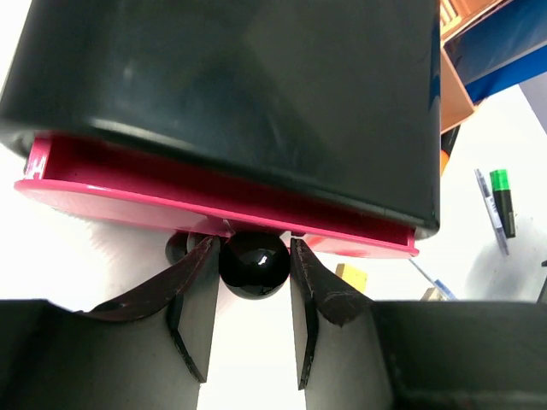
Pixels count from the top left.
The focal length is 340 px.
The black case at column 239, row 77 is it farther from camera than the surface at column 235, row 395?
no
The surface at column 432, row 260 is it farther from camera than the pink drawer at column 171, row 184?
yes
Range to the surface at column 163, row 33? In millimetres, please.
Its depth is about 106 mm.
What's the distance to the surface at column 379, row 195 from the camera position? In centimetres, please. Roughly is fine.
Roughly 14 cm.
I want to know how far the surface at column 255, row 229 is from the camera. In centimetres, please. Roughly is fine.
14 cm from the camera.
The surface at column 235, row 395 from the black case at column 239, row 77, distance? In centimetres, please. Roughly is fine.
approx 26 cm
